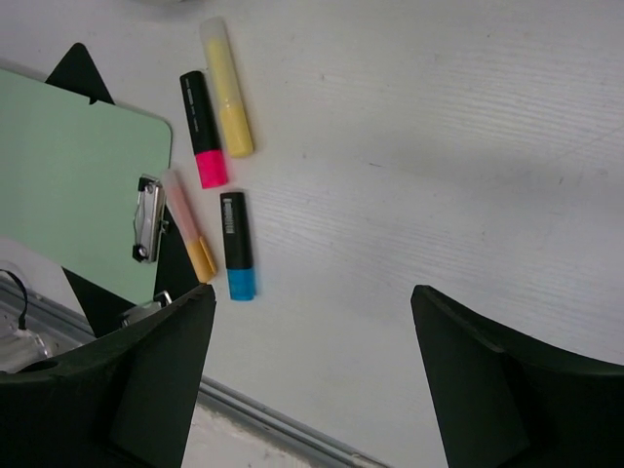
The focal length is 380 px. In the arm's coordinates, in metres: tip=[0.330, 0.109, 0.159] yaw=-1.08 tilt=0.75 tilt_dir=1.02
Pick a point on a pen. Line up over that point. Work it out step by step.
Pen: at (202, 127)
Spot straight below the gripper: (406, 224)
Gap right in the image ≈ -0.184 m
Gap up in the image ≈ 0.079 m
Image right, in the arm's axes = (cos(yaw), sin(yaw)) = (cos(-1.08), sin(-1.08)) = (0.471, -0.882)
Image up, in the arm's axes = (-sin(yaw), cos(yaw)) = (0.882, 0.471)
Move = gap right × image right + gap up × image up = -0.184 × (0.471, -0.882) + 0.079 × (0.882, 0.471) = (-0.017, 0.199) m
Target = tip + move = (0.330, 0.109) + (-0.017, 0.199) = (0.313, 0.308) m
Length of the move = √((-0.017)² + 0.199²) = 0.200 m
Already lined up (within 0.02 m)? 0.200 ≥ 0.02, so no
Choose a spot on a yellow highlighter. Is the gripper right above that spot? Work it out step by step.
Yellow highlighter: at (213, 34)
Spot straight below the gripper: (406, 224)
Gap right in the image ≈ -0.168 m
Gap up in the image ≈ 0.156 m
Image right, in the arm's axes = (cos(yaw), sin(yaw)) = (cos(-1.08), sin(-1.08)) = (0.471, -0.882)
Image up, in the arm's axes = (-sin(yaw), cos(yaw)) = (0.882, 0.471)
Move = gap right × image right + gap up × image up = -0.168 × (0.471, -0.882) + 0.156 × (0.882, 0.471) = (0.058, 0.222) m
Target = tip + move = (0.330, 0.109) + (0.058, 0.222) = (0.388, 0.331) m
Length of the move = √(0.058² + 0.222²) = 0.229 m
Lined up (within 0.02 m)? 0.229 ≥ 0.02, so no
